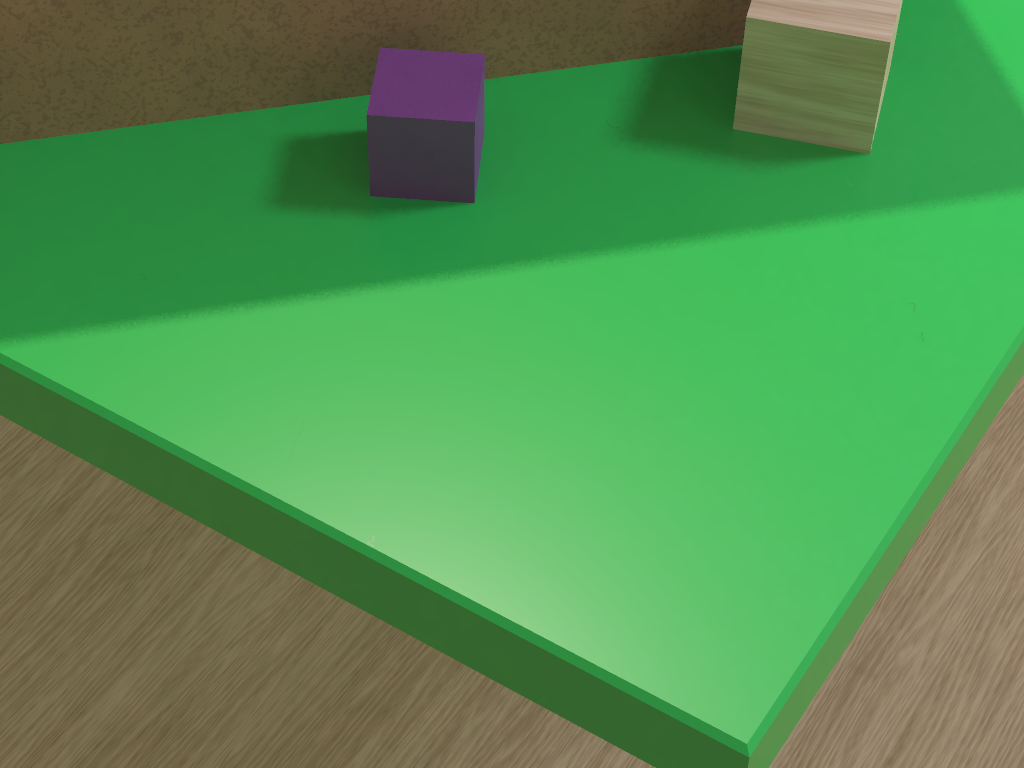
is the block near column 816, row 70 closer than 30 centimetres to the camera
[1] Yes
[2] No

2

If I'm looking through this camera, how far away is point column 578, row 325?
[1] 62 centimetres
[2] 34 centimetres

1

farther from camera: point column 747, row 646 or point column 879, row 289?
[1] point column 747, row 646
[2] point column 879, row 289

2

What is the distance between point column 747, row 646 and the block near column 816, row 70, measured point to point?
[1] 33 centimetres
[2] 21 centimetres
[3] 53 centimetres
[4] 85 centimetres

2

